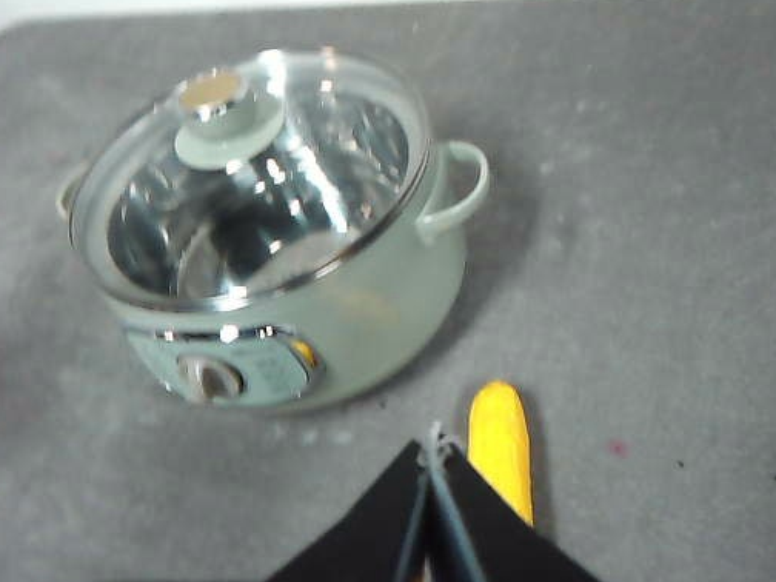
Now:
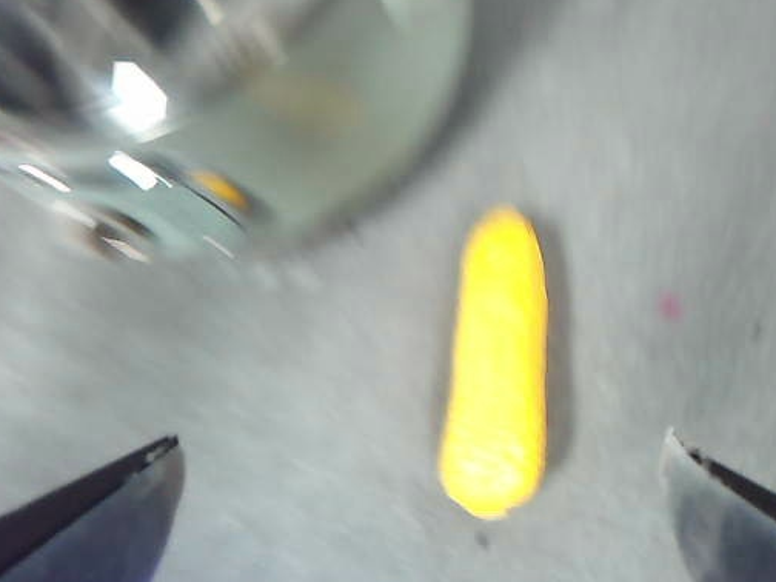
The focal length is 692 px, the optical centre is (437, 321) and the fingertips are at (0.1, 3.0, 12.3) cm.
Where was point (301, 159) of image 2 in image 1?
[355, 333]
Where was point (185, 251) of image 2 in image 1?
[262, 396]
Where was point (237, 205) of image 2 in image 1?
[308, 360]
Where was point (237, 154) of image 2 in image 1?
[310, 326]
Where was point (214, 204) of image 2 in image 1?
[294, 354]
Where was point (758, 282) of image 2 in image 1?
[677, 431]
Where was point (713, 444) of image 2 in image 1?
[660, 544]
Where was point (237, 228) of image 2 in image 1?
[304, 379]
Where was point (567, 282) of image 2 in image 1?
[542, 434]
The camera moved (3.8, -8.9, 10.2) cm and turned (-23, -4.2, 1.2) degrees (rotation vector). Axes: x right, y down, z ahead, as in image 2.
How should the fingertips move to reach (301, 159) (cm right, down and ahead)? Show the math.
Match in image 1: (355, 333)
Lens distortion: small
Corrected for the turn = (355, 333) rotated by (23, 4.2, -1.2) degrees = (400, 43)
Parallax in y = 43 - 159 = -116 px
Pixels from centre = 43 - 321 = -278 px
Depth = (focal length × move down - pixels from centre × move ahead) / parallax = (692 × (-8.9) - (-278) × 10.2) / (-116) = (-6158.8 - (-2835.6)) / (-116) = -3323.2 / (-116) = 28.6 cm
Right of the camera = (x - centre x) × depth / focal length = (301 - 437) × 28.6 / 692 = -5.6 cm
Down from the camera = (y - centre y) × depth / focal length = (159 - 321) × 28.6 / 692 = -6.7 cm
Offset = (right, down, depth) - fingertips = (-5.6, -6.7, 28.6) - (0.1, 3.0, 12.3) = (-5.7, -9.7, 16.3) cm
Is that point where the fingertips would close? no
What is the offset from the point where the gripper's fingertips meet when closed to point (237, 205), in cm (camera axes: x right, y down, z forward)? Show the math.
Match in image 1: (308, 360)
Lens distortion: small
Corrected for the turn = (308, 360) rotated by (23, 4.2, -1.2) degrees = (352, 76)
Parallax in y = 76 - 205 = -129 px
Pixels from centre = 76 - 321 = -245 px
Depth = (focal length × move down - pixels from centre × move ahead) / parallax = (692 × (-8.9) - (-245) × 10.2) / (-129) = (-6158.8 - (-2499)) / (-129) = -3659.8 / (-129) = 28.4 cm
Right of the camera = (x - centre x) × depth / focal length = (237 - 437) × 28.4 / 692 = -8.2 cm
Down from the camera = (y - centre y) × depth / focal length = (205 - 321) × 28.4 / 692 = -4.8 cm
Offset = (right, down, depth) - fingertips = (-8.2, -4.8, 28.4) - (0.1, 3.0, 12.3) = (-8.3, -7.8, 16.1) cm
Is that point where the fingertips would close? no
